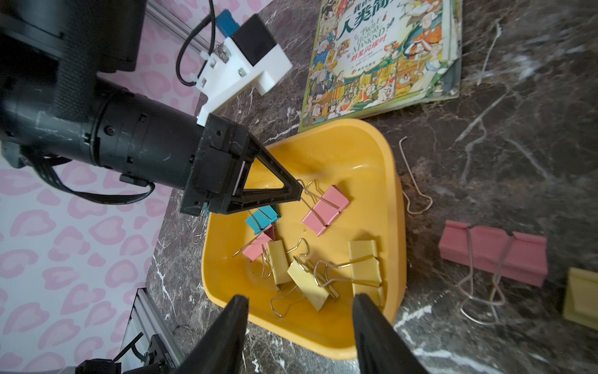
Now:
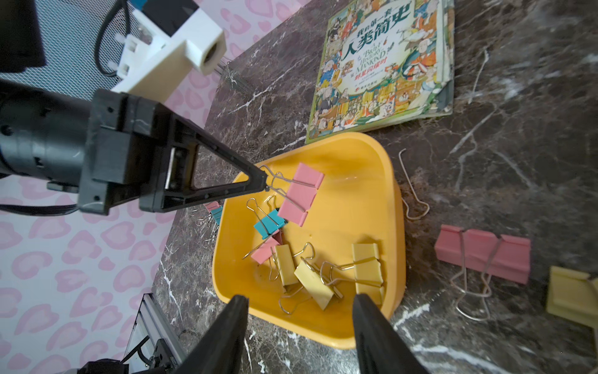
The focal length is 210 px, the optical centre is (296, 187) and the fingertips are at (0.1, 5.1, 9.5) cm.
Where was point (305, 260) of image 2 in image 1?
[298, 259]
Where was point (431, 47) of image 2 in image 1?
[436, 21]
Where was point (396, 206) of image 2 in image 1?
[397, 200]
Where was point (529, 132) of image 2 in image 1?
[547, 116]
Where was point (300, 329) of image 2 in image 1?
[292, 335]
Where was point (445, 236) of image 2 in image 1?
[450, 232]
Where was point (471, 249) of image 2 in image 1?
[479, 248]
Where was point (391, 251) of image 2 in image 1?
[392, 249]
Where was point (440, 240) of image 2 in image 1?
[444, 237]
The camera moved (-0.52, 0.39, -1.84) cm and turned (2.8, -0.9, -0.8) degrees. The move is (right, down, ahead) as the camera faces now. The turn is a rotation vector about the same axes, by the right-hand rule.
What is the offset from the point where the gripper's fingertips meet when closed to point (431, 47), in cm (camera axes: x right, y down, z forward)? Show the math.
In image 1: (436, 21)
Lens distortion: small, but non-square pixels can throw off triangulation
Estimated depth ≈ 21.9 cm
Right of the camera ≈ 14.2 cm
Down from the camera ≈ -13.7 cm
From the fingertips = (right, down, depth) − fingertips = (14.2, -13.7, 21.9) − (0.1, 5.1, 9.5) = (14.1, -18.8, 12.4) cm
Between the fingers? no
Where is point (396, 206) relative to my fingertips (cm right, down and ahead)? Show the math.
In image 1: (397, 200)
Lens distortion: small
Without the rotation = (397, 200) rotated by (-2.8, 0.9, 0.8) degrees = (401, 212)
Disparity in y = 212 − 206 = 6 px, too small to triangulate
Estimated depth ≈ 15.0 cm
Right of the camera ≈ 7.1 cm
Down from the camera ≈ 1.2 cm
From the fingertips = (right, down, depth) − fingertips = (7.1, 1.2, 15.0) − (0.1, 5.1, 9.5) = (7.0, -3.9, 5.5) cm
Between the fingers? no
